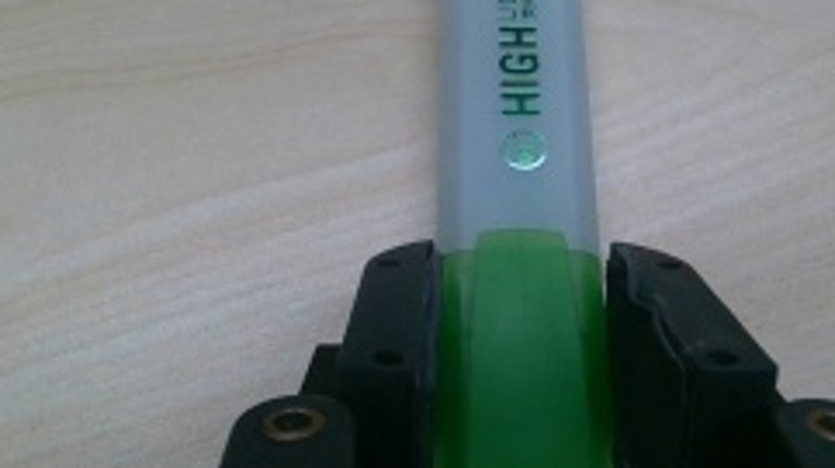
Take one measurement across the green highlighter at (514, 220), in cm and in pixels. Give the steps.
Actual span ~ 1.9 cm
Edge pixels: (441, 220), (594, 220)
Apparent span = 594 - 441 = 153 px
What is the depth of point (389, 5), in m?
0.150
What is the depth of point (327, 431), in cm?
7.0
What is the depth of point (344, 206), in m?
0.129
